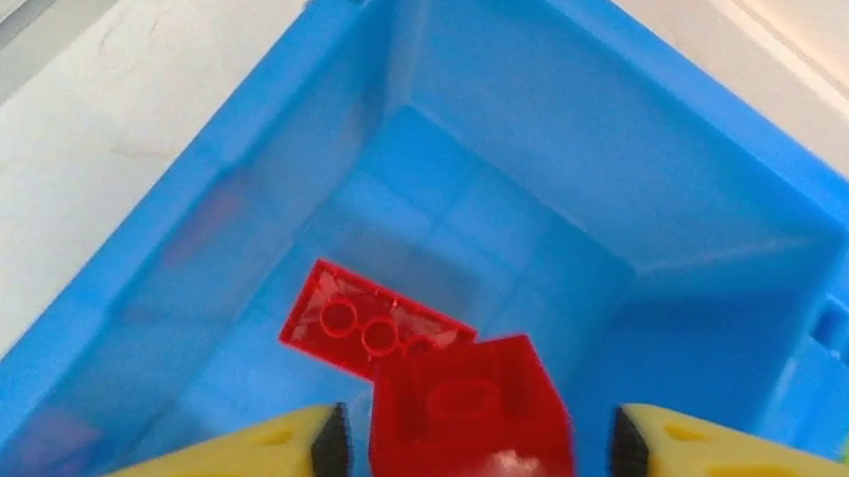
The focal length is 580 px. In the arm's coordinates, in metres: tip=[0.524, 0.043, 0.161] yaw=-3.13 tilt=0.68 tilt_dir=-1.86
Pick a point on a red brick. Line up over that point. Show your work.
Red brick: pixel (469, 441)
Going straight down, the gripper lands at: (478, 434)
Gap right in the picture ≈ -0.002 m
Gap up in the picture ≈ 0.000 m
Picture right, in the arm's axes = (cos(yaw), sin(yaw)) = (cos(-3.13), sin(-3.13)) = (-1.000, -0.012)
Picture up, in the arm's axes = (-sin(yaw), cos(yaw)) = (0.012, -1.000)
Move = gap right × picture right + gap up × picture up = -0.002 × (-1.000, -0.012) + 0.000 × (0.012, -1.000) = (0.002, 0.000) m
Target = tip + move = (0.524, 0.043) + (0.002, 0.000) = (0.526, 0.043) m
Distance to move = √(0.002² + 0.000²) = 0.002 m
Lined up already (within 0.02 m)? 0.002 < 0.02, so yes
